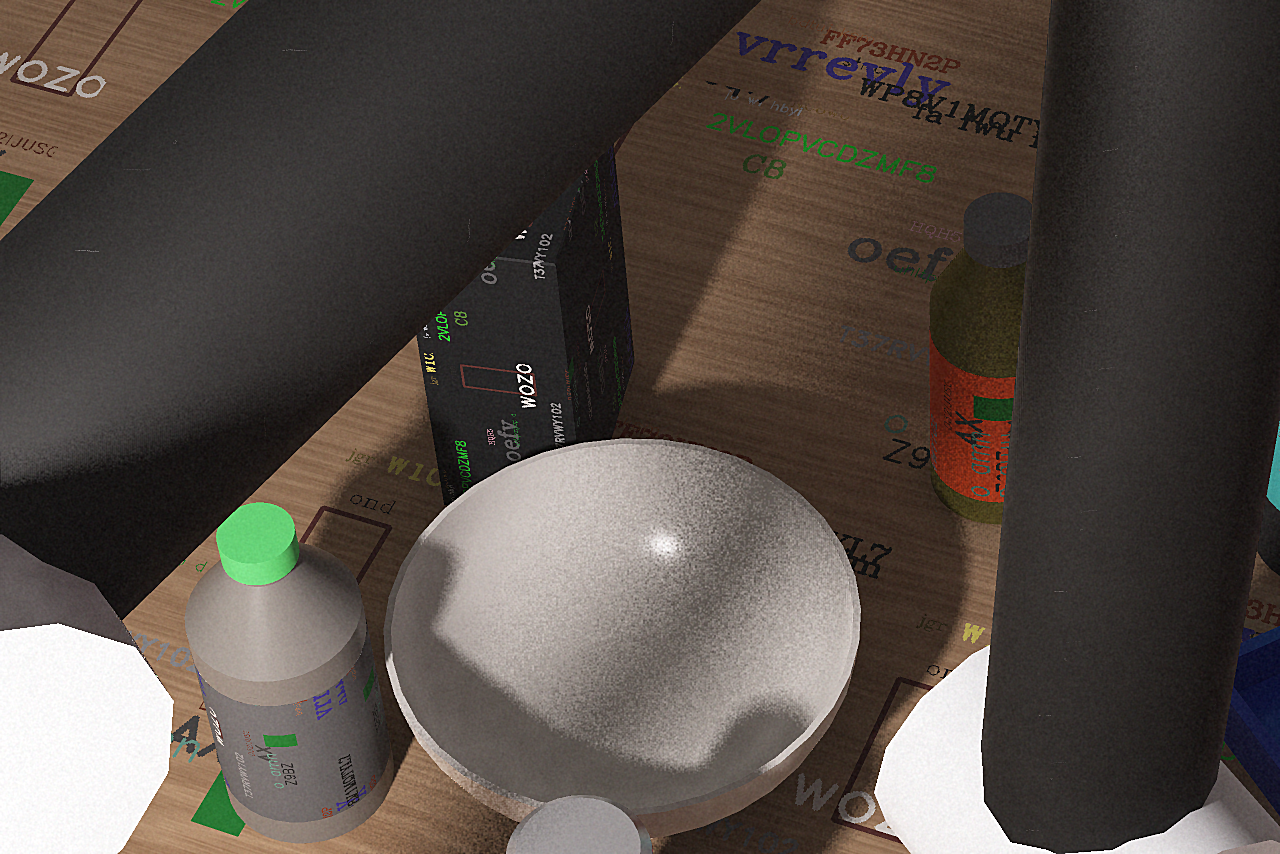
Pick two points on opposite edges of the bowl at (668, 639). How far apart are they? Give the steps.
True span ≈ 19.2 cm
Edge pixels: (387, 606), (854, 662)
Apparent span = √((854 − 387)² + (662 − 606)²) = 470 px
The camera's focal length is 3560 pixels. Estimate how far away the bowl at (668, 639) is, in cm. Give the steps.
Distance = focal length × true span / apparent span = 3560 × 19.2 / 470 = 145.4 cm
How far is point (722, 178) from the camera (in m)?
1.681
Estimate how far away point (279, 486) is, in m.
1.572
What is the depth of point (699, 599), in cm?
150.2
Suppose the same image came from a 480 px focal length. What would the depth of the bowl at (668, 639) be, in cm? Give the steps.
Distance = focal length × true span / apparent span = 480 × 19.2 / 470 = 19.6 cm
